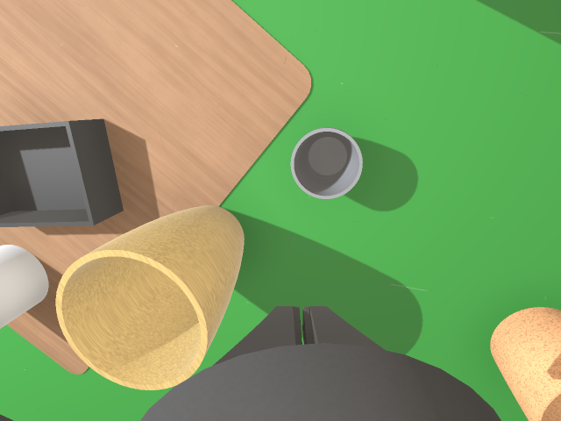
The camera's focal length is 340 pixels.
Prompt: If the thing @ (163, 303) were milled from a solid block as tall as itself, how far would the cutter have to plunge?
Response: approx. 13.0 centimeters

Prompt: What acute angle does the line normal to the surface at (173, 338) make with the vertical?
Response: approx. 86°

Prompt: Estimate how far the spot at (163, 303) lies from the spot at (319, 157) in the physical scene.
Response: approx. 17.1 centimeters

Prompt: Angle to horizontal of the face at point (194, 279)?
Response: approx. 89°

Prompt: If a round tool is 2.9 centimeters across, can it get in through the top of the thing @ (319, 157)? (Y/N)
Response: Y

